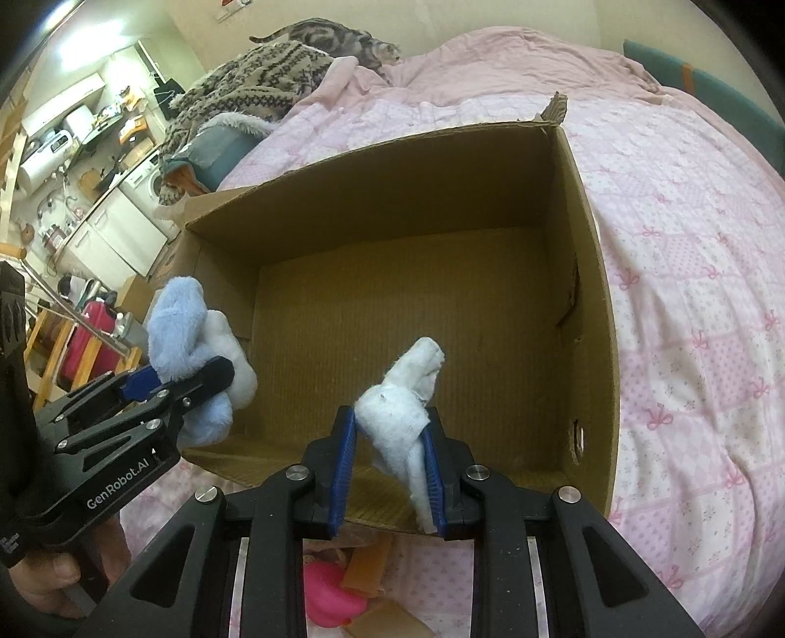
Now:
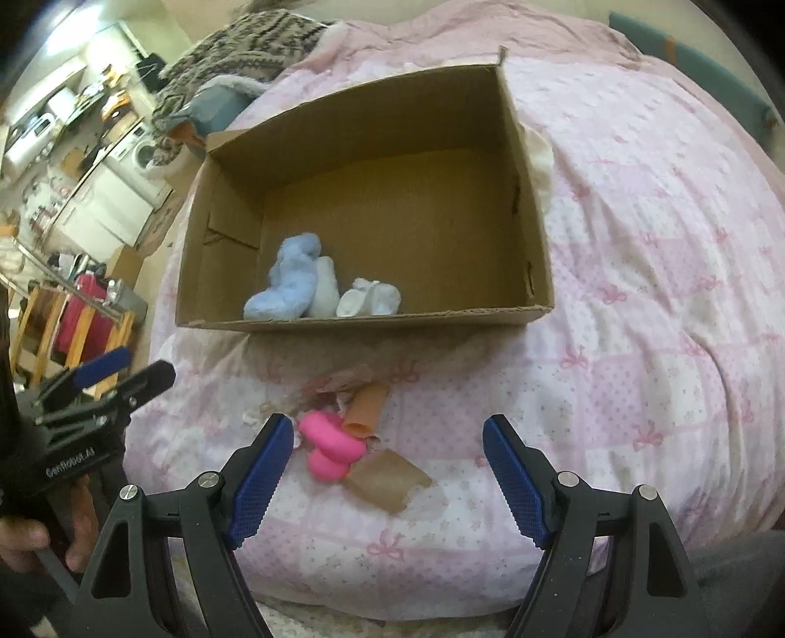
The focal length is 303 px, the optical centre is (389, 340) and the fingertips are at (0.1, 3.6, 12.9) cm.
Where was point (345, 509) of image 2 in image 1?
out of view
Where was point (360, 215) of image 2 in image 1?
[371, 312]
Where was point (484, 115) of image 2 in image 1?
[533, 189]
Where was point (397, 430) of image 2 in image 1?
[402, 581]
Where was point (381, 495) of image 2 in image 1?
out of view
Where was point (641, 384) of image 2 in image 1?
[674, 528]
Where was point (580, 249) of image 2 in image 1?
[627, 358]
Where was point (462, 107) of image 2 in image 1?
[508, 178]
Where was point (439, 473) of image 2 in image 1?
[444, 626]
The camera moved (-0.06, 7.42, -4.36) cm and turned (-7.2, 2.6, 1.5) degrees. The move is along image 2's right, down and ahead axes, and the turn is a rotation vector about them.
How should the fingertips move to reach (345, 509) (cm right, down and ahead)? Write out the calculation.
In image 1: out of view, so can't triangulate
Depth by eye ~ 19.5 cm
Right of the camera ~ -3.3 cm
Down from the camera ~ 12.3 cm
Offset = (right, down, depth) - fingertips = (-3.3, 12.3, 19.5) - (0.1, 3.6, 12.9) = (-3.4, 8.7, 6.6) cm
Would the fingertips close on that exact spot? no
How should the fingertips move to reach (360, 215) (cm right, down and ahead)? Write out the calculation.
In image 1: (371, 312)
Lens distortion: too large to triangulate
Depth by eye ~ 27.8 cm
Right of the camera ~ -2.9 cm
Down from the camera ~ -12.3 cm
Offset = (right, down, depth) - fingertips = (-2.9, -12.3, 27.8) - (0.1, 3.6, 12.9) = (-3.0, -15.9, 14.9) cm
Would the fingertips close on that exact spot? no
